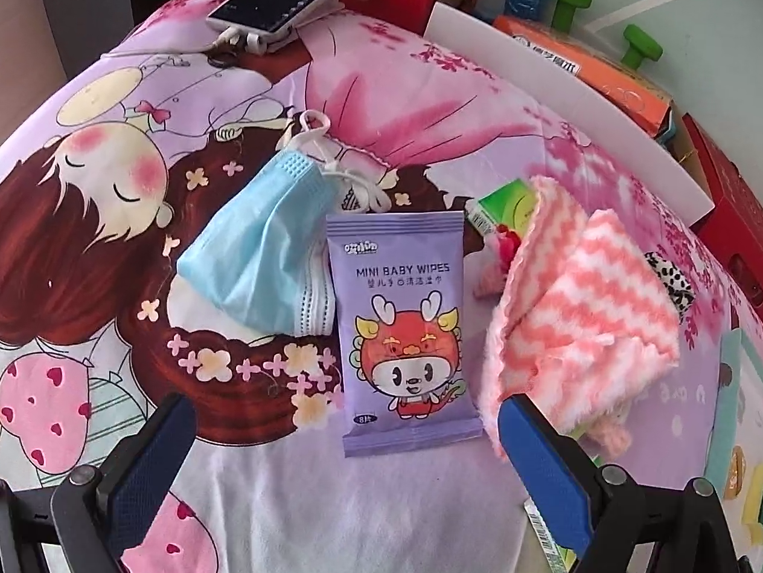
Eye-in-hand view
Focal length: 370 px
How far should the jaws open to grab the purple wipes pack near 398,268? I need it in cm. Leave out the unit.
5
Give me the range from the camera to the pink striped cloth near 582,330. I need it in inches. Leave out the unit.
6
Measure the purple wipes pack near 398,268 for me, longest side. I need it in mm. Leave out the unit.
105
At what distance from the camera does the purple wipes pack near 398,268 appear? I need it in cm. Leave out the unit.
16
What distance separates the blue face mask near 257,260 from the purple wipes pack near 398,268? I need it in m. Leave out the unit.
0.06
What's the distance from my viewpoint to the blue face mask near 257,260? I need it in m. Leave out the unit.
0.15
